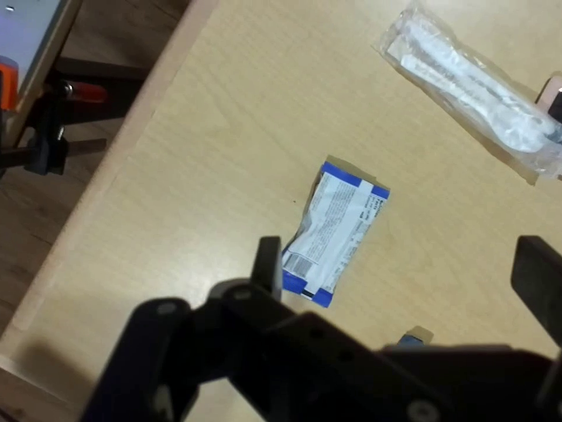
### the depth at the spot at (100,57)? Give it in cm. Tell me briefly.
About 120.1 cm from the camera.

### what depth is the spot at (105,351) at
Give it in cm. Tell me briefly.
Roughly 49.3 cm.

### Which one's further back, the spot at (47,380) or the spot at (338,351)? Tell me briefly.
I think the spot at (47,380).

